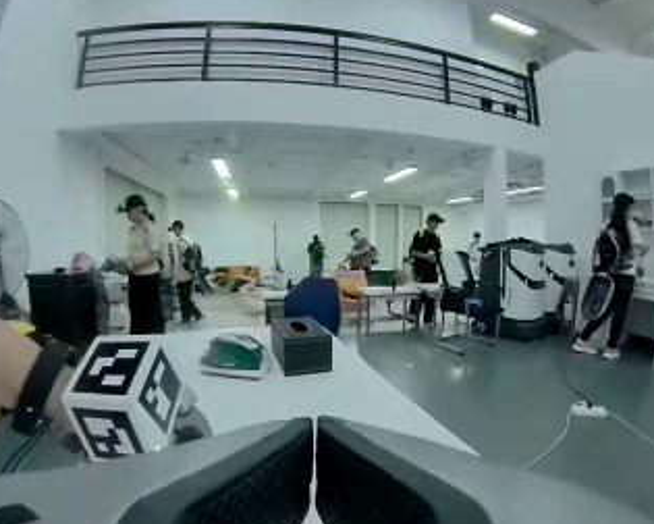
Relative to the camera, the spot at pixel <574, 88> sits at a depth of 323.9cm.
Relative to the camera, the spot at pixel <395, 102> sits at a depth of 349.0cm.
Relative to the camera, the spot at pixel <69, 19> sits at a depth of 241.8cm.
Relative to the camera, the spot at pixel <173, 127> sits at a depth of 317.8cm.
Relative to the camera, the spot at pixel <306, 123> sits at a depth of 328.8cm.
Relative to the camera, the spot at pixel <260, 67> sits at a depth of 321.7cm.
